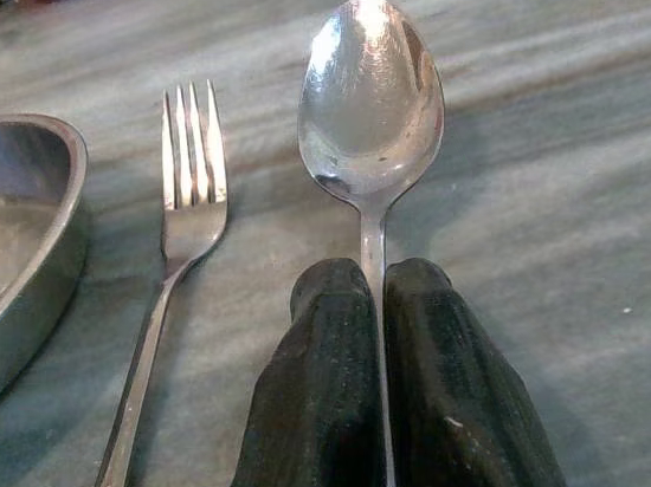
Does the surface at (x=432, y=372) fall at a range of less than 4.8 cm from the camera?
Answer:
no
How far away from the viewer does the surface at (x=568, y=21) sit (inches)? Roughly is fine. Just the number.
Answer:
7
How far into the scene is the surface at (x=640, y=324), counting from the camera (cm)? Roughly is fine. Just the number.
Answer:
9
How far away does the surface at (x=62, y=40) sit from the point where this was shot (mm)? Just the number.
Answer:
311
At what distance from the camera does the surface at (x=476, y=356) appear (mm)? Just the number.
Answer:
68
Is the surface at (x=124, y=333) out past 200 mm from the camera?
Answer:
no
